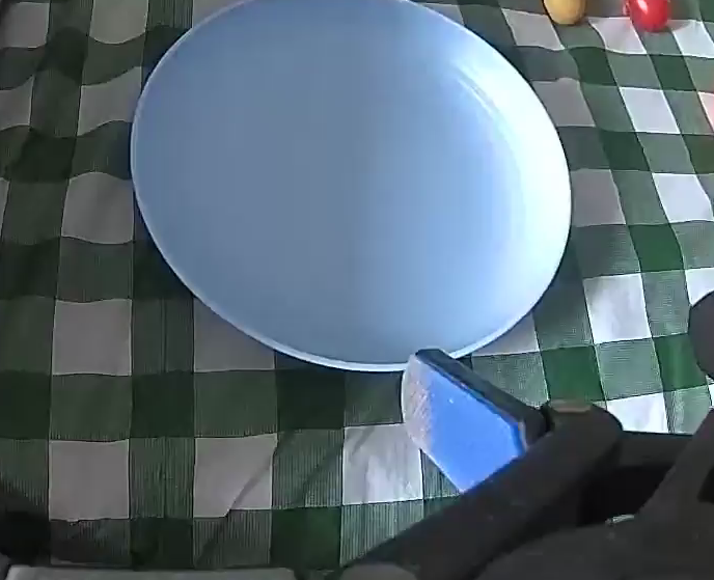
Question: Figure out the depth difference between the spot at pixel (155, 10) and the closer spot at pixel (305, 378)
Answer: Close to 5.6 cm.

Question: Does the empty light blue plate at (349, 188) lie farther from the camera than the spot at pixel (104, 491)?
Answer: yes

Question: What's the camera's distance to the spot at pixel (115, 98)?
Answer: Close to 32.6 cm.

